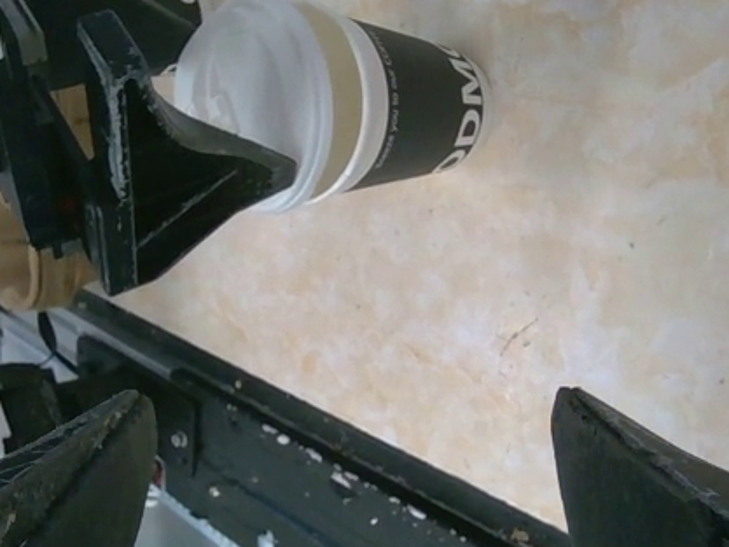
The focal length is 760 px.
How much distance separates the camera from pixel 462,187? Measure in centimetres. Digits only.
41.0
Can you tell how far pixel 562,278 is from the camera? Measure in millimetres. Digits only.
376
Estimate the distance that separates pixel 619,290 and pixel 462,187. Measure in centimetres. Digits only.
10.3
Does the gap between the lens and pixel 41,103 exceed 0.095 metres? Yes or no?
Yes.
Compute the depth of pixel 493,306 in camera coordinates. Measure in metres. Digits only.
0.407
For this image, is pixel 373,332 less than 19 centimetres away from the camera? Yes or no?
No.
